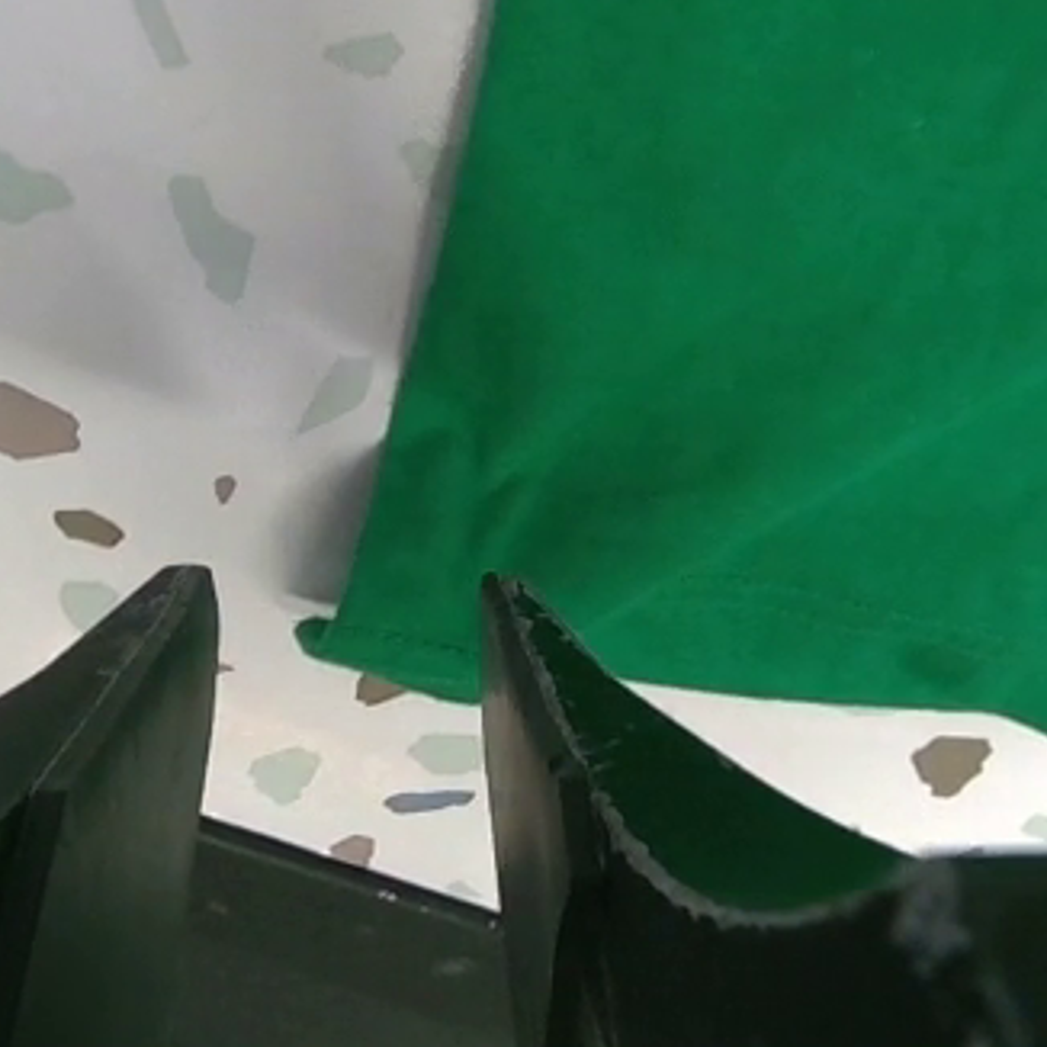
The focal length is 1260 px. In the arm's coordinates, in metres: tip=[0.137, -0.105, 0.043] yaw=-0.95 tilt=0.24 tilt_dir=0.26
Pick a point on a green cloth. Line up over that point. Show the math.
Green cloth: at (923, 313)
Where the gripper would land: (330, 417)
Error right in the image ≈ 0.082 m
Error up in the image ≈ 0.016 m
Image right, in the arm's axes = (cos(yaw), sin(yaw)) = (cos(-0.95), sin(-0.95)) = (0.582, -0.813)
Image up, in the arm's axes = (-sin(yaw), cos(yaw)) = (0.813, 0.582)
Move = error right × image right + error up × image up = 0.082 × (0.582, -0.813) + 0.016 × (0.813, 0.582) = (0.061, -0.057) m
Target = tip + move = (0.137, -0.105) + (0.061, -0.057) = (0.198, -0.162) m
Distance to move = √(0.061² + (-0.057)²) = 0.083 m
Lined up to begin with (within 0.02 m)? 0.083 ≥ 0.02, so no
